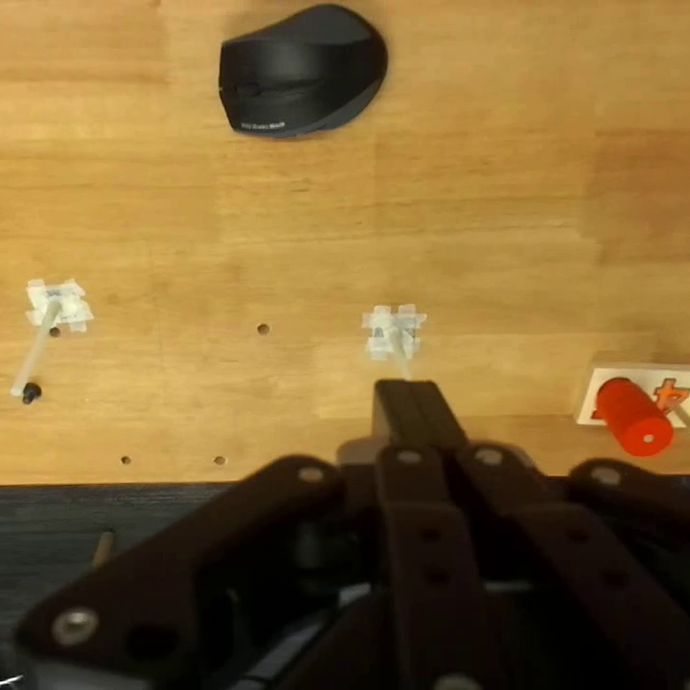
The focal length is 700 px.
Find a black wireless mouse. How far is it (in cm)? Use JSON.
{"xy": [304, 68], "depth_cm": 41.3}
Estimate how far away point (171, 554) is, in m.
0.099
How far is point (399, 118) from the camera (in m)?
0.460
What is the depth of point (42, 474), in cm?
61.4
